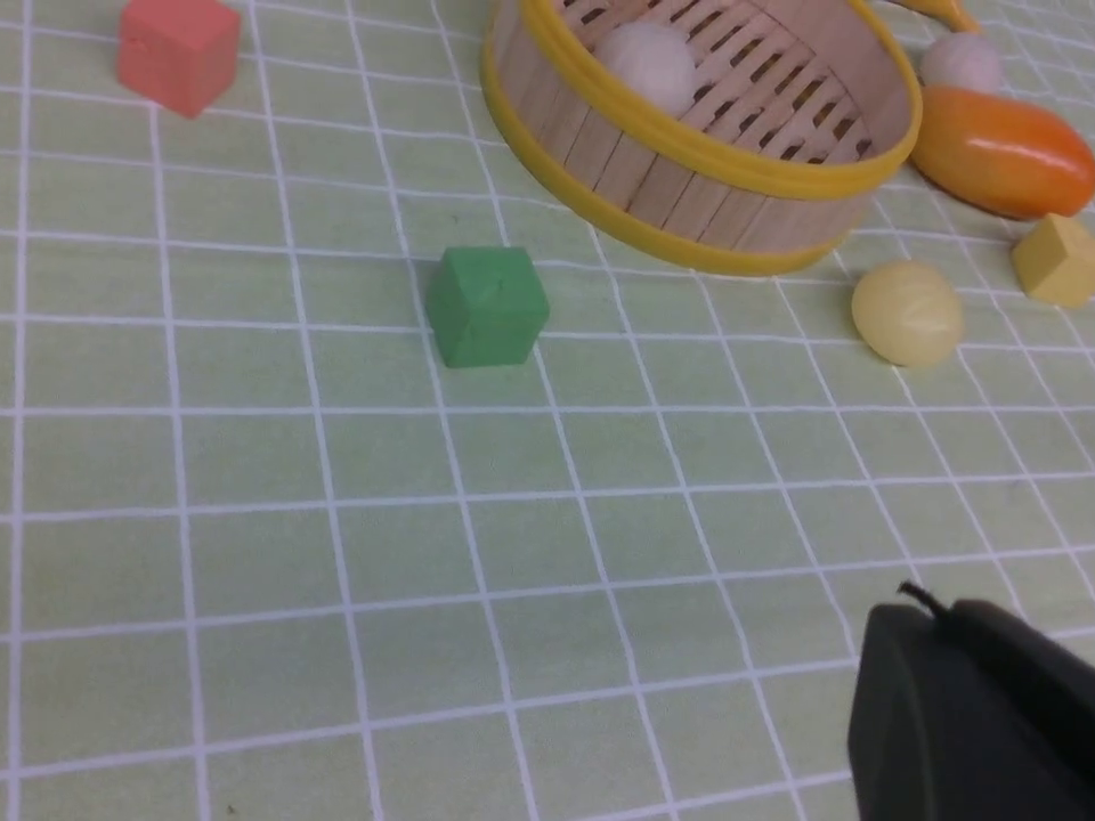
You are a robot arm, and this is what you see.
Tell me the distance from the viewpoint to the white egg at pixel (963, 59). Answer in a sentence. The white egg at pixel (963, 59) lies at roughly 26.2 in from the camera.
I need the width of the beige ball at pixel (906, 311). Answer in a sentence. For the beige ball at pixel (906, 311), the width is 2.1 in.
